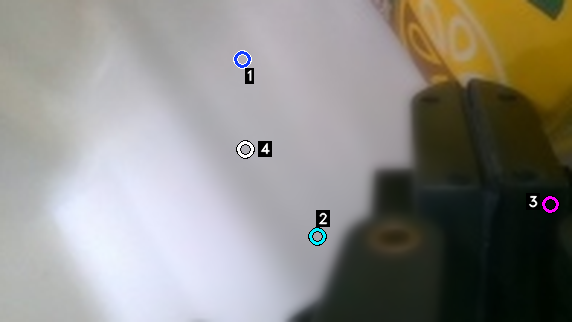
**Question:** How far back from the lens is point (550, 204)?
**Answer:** 6.9 centimetres

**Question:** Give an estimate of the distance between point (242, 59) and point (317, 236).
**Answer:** 4.0 centimetres

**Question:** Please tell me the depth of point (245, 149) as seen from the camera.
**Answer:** 12.9 centimetres

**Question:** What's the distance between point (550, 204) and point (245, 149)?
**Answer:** 7.1 centimetres

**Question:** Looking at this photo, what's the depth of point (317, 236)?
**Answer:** 12.3 centimetres

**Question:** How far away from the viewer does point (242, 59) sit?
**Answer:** 13.4 centimetres

